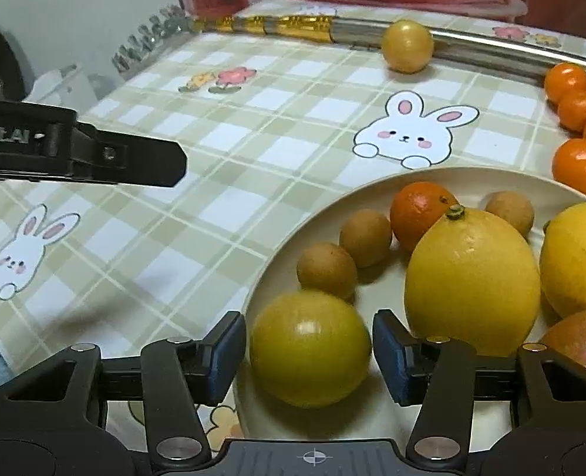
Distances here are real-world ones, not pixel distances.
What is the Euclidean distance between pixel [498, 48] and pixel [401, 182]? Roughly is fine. 20 cm
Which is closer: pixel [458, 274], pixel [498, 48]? Pixel [458, 274], it seems.
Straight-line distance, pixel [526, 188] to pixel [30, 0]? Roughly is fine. My estimate is 159 cm.
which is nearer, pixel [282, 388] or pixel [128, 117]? Pixel [282, 388], by the look of it.
